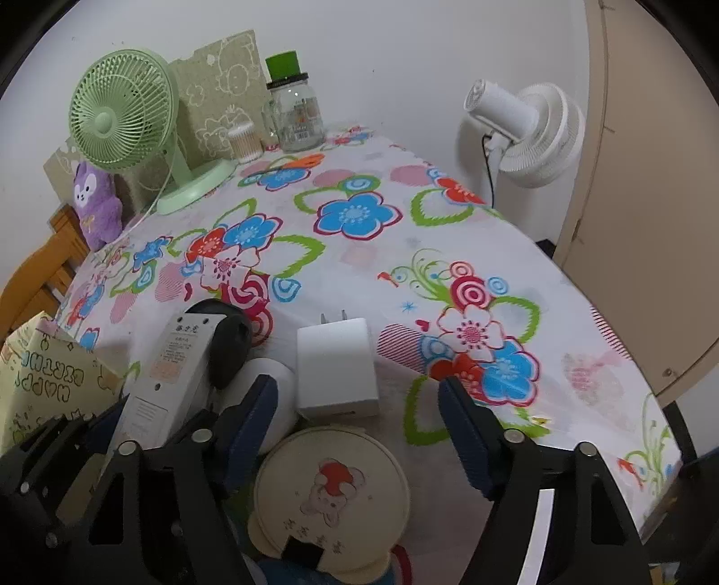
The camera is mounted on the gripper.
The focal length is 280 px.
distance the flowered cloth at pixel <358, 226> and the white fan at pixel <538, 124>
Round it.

The estimated distance from the white fan at pixel <538, 124> to the flowered cloth at pixel <358, 226> is 53 centimeters.

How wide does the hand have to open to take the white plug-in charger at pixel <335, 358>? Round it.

The white plug-in charger at pixel <335, 358> is approximately 4 centimeters in width.

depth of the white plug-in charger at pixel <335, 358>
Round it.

Relative to the camera, the white plug-in charger at pixel <335, 358> sits at a depth of 13 centimeters.

